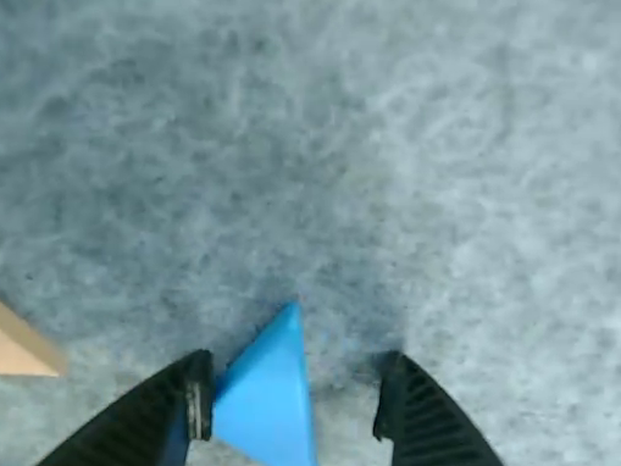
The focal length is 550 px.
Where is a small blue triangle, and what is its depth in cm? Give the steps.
Position in the image: (264, 419)
Edges: (213, 408), (309, 397)
Span in pixels = sqrt((309 - 213)**2 + (408 - 397)**2) = 97 px
True span ~ 2.1 cm
Distance from the camera = focal length * true span / span in pixels = 550 * 2.1 / 97 = 11.9 cm
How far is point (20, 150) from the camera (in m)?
0.10
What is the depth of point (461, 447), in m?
0.09
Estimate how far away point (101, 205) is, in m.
0.11
